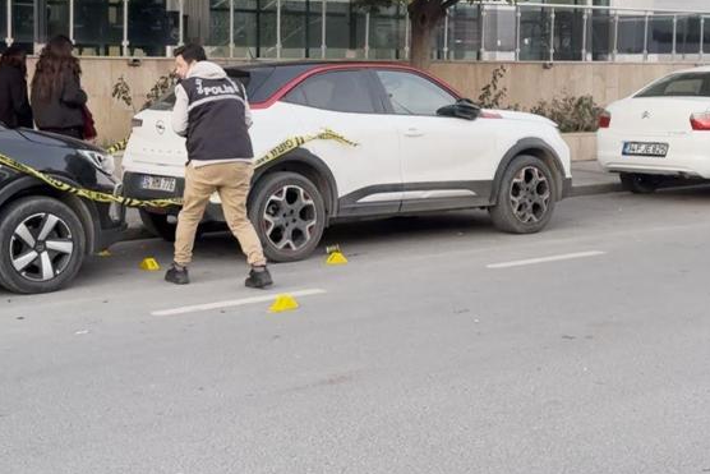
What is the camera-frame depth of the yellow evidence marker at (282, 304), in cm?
697.7
